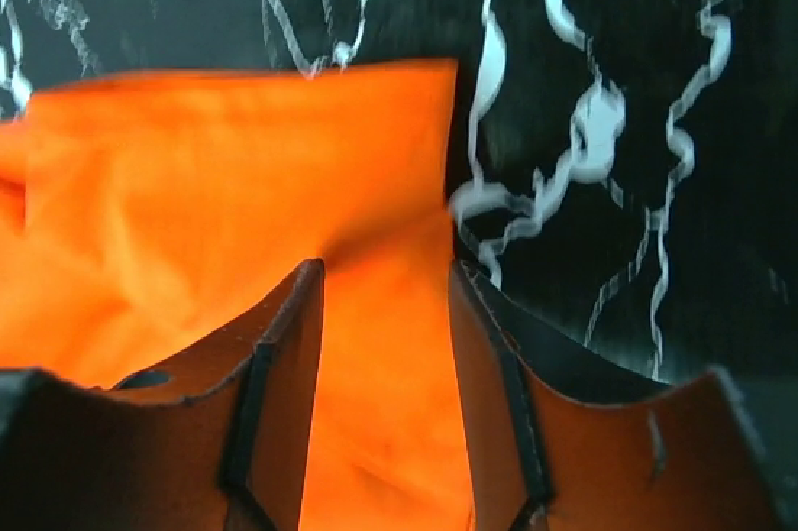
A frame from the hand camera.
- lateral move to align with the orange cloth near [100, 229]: left: 9.9 centimetres
